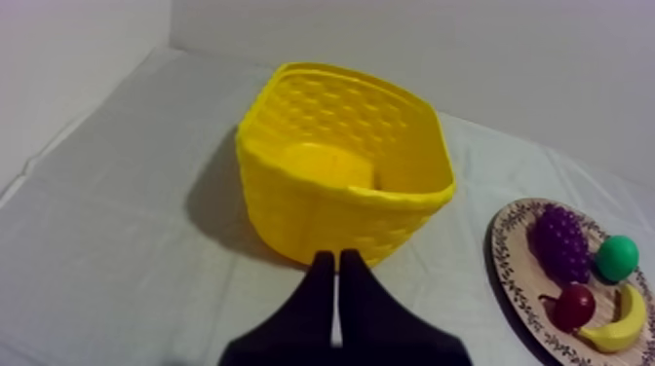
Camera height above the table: 28 centimeters
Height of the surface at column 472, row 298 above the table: 0 centimeters
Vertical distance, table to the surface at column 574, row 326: 2 centimeters
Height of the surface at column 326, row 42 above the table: 7 centimeters
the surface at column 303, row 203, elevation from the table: 9 centimeters
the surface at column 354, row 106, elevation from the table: 7 centimeters
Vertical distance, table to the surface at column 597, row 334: 2 centimeters
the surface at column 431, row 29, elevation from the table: 15 centimeters
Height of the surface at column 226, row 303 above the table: 0 centimeters
